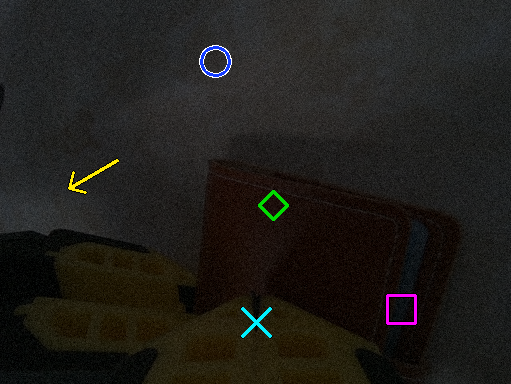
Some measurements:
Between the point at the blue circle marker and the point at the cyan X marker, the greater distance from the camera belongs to the point at the blue circle marker.
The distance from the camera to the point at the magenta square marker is 86 millimetres.
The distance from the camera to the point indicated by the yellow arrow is 205 millimetres.
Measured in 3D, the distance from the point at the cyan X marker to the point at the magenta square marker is 42 millimetres.
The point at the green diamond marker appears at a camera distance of 95 millimetres.
